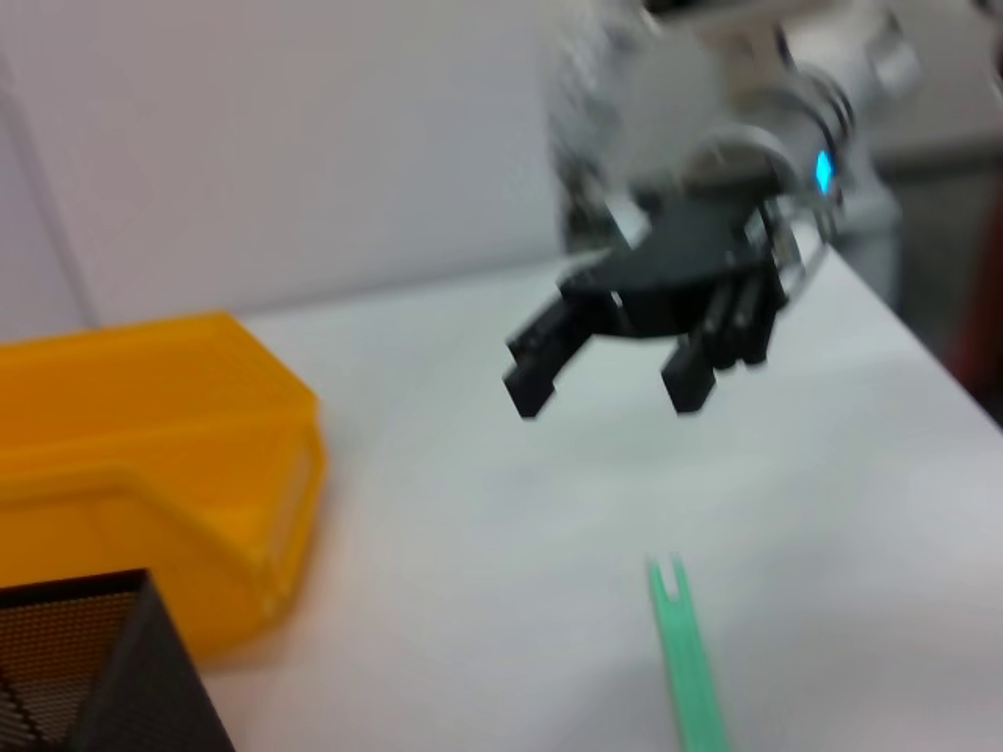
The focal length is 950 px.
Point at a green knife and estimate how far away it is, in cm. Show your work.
Location: (688, 660)
Edges: (665, 661), (706, 652)
Size in pixels = √((706 - 665)² + (661 - 652)²) = 42 px
Actual size ≈ 1.7 cm
Depth = focal length · actual size / size in pixels = 950 · 1.7 / 42 = 38.5 cm
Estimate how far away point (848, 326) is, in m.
0.60
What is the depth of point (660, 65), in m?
2.33
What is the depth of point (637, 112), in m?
2.38
